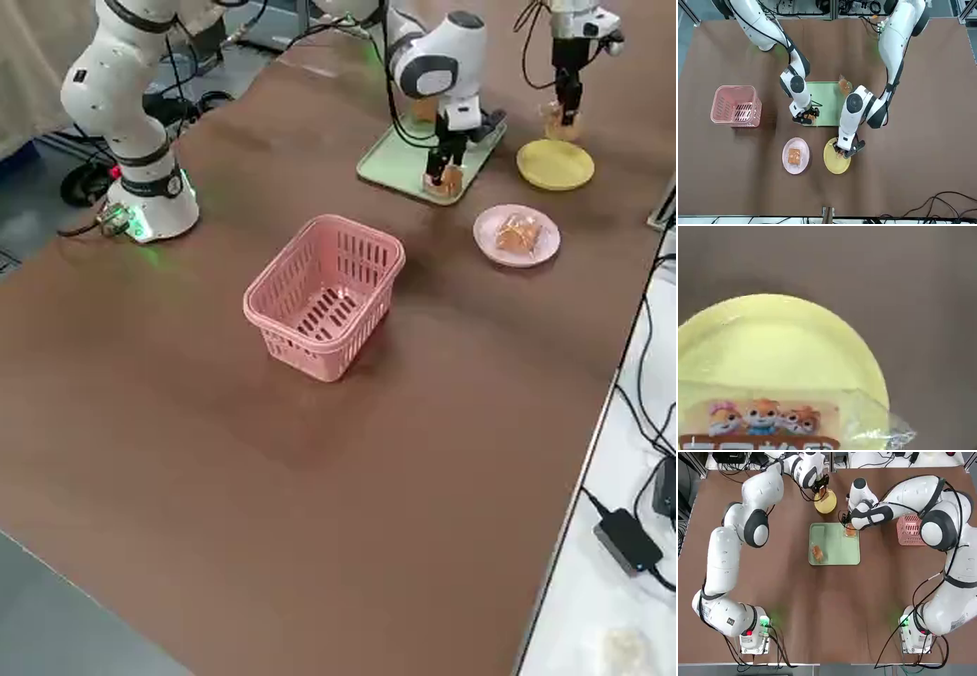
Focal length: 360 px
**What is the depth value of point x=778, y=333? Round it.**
Maybe 27 cm.

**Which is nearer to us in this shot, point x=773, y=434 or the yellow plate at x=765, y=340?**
I'd say point x=773, y=434.

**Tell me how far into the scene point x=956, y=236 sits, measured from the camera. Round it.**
That's 33 cm.

